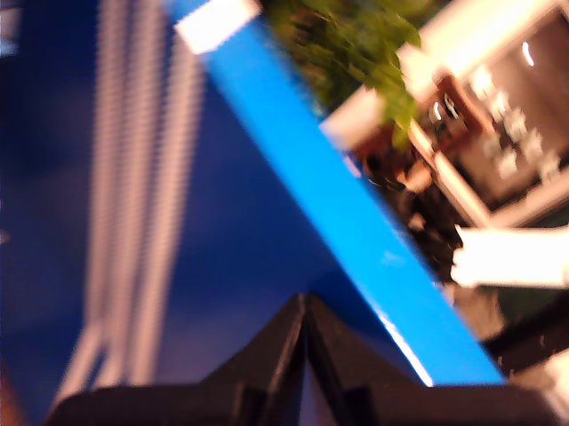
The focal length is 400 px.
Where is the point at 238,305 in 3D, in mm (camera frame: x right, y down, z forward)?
(-21, 33, 155)

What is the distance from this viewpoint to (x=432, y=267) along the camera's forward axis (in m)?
0.488

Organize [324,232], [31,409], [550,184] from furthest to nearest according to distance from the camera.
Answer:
[550,184], [31,409], [324,232]

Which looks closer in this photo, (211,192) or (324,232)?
(324,232)

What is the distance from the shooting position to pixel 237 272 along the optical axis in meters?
0.151

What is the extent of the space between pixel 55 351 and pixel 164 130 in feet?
0.597

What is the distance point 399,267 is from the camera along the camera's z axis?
0.132 meters

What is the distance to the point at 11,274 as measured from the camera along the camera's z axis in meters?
0.264

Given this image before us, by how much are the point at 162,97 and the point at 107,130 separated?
4.0cm

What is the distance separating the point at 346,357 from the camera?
8.9cm

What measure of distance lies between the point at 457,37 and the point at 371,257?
2.649 meters

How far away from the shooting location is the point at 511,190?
287.5 cm

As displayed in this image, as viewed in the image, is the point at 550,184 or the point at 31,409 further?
the point at 550,184

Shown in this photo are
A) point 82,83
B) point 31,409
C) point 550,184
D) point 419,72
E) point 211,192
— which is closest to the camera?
point 211,192

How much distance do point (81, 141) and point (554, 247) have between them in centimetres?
50.2

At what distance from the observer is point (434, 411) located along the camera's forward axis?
5.3 cm

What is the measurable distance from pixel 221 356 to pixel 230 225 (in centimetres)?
5.8

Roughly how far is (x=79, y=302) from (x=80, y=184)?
0.071 m

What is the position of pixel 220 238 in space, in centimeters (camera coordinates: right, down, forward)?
(-2.8, 0.6, 15.2)

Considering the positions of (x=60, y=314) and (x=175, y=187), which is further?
(x=60, y=314)

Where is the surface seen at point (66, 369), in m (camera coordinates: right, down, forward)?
(-0.141, 0.092, 0.250)

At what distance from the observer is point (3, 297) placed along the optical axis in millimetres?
280

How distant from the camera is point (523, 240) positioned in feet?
1.589
